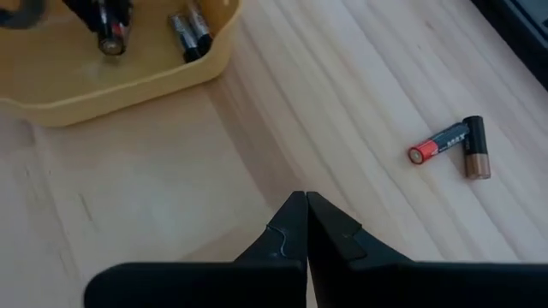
If this photo were rotated 180 degrees, would the yellow plastic tray seen at (65, 85) end up left of centre?
No
Putting the black AA battery seen at (199, 24) into the spot the Duracell battery seen at (476, 155) currently occupies means moving it which way in the image, left or right?
Right
